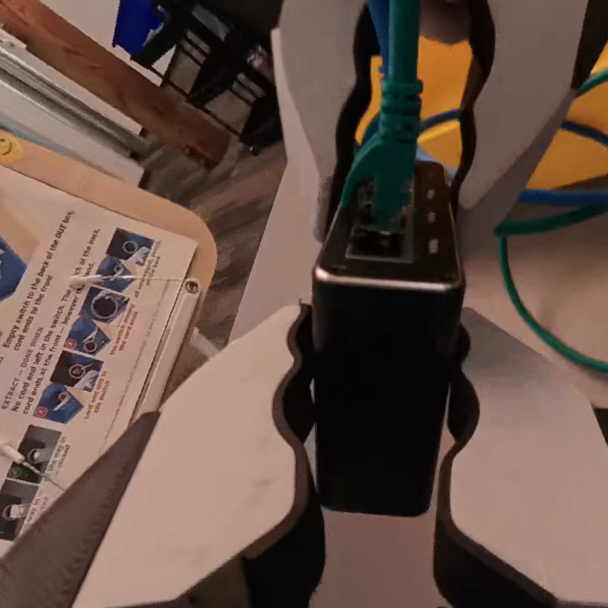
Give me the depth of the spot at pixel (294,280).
635 millimetres
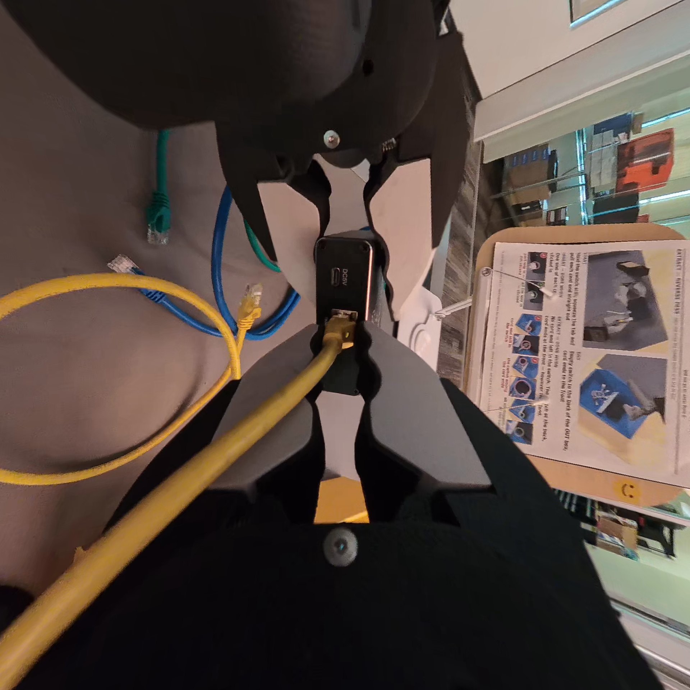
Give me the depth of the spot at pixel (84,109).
194 millimetres
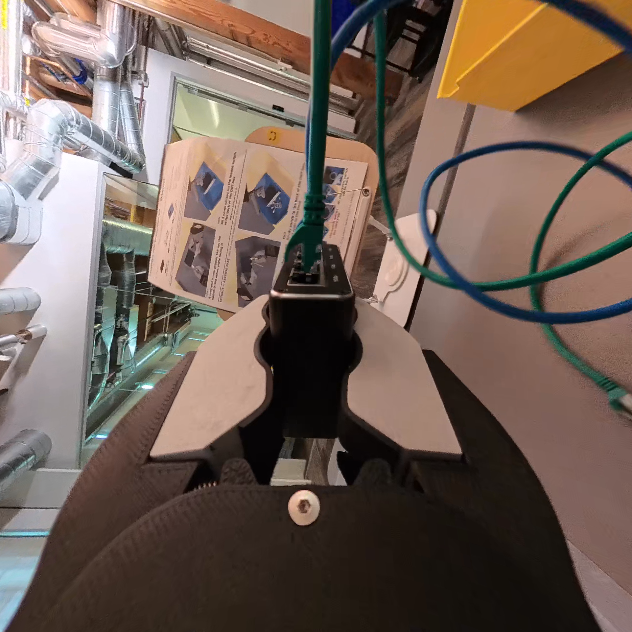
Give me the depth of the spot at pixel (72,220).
2303 millimetres
